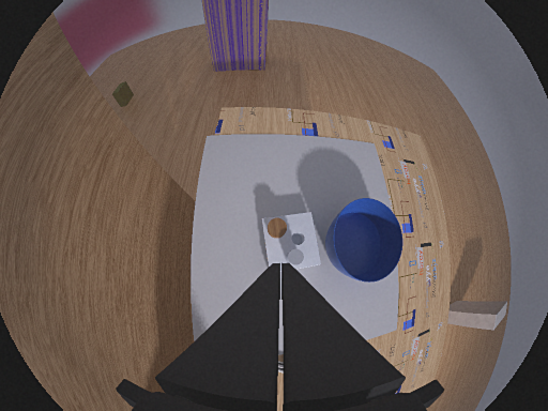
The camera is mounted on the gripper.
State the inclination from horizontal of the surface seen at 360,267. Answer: Approximately 1°
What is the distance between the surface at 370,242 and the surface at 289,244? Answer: Approximately 164 millimetres
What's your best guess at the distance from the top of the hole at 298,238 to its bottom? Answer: Approximately 17 millimetres
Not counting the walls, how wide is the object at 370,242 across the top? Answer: Approximately 134 millimetres
